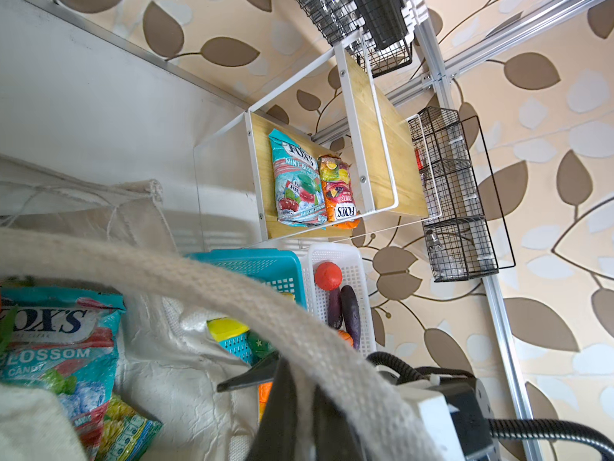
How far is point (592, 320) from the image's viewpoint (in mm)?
527

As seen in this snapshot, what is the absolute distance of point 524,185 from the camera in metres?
0.593

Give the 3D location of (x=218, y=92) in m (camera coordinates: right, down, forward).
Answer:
(-0.207, -0.302, 0.599)

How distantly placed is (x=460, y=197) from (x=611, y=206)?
263mm

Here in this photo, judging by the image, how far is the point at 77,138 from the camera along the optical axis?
36.5 cm

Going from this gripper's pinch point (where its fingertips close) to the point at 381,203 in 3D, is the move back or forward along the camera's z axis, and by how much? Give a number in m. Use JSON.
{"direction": "forward", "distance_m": 0.211}

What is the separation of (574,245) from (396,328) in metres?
0.450

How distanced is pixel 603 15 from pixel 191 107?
2.834ft

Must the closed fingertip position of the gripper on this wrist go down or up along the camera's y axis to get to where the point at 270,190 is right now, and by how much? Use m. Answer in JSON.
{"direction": "up", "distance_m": 0.112}

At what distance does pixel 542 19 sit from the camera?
0.565 m

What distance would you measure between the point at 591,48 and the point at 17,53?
1001 millimetres

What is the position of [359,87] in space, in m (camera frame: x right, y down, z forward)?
(0.069, -0.173, 0.333)

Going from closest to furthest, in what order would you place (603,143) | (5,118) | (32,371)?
(32,371), (5,118), (603,143)

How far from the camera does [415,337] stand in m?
0.738

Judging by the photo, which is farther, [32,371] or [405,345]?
[405,345]

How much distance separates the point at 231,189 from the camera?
562mm

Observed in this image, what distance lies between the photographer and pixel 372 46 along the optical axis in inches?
14.15

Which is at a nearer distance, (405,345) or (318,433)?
(318,433)

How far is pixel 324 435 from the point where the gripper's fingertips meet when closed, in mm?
34

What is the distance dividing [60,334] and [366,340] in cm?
65.0

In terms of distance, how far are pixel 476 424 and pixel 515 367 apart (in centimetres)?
62.6

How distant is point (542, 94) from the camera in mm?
577

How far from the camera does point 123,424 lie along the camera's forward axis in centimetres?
25.6

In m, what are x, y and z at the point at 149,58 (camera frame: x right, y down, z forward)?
(-0.299, -0.306, 0.487)

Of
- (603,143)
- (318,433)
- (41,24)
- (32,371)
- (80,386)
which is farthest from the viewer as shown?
(603,143)

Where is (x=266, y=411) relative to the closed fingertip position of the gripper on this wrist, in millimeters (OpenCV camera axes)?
(-9, -10, -31)
